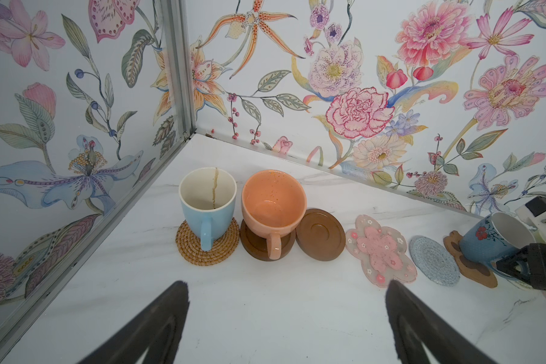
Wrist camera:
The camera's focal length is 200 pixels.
How far is the dark brown disc @ (254,248) in front of your fingers, counting only the gripper's forward direction? Reply in plain English. The approach depth from the fingertips to the dark brown disc @ (254,248) is about 8.4 inches.
What's the forward offset of the rattan coaster @ (193,252) from the fingertips along the tool axis? Reply in plain English. The approach-axis offset between the TCP and the rattan coaster @ (193,252) is 7.7 inches.
What's the approach-axis offset to the peach cup @ (272,205) from the fingertips? Reply in plain English. The fingertips would come level with the peach cup @ (272,205) after a forward move of 11.8 inches.
Where does the rattan coaster @ (193,252) sit laterally compared with the fingertips? Reply in plain English. Compared with the fingertips, the rattan coaster @ (193,252) sits off to the side by 6.1 inches to the left.
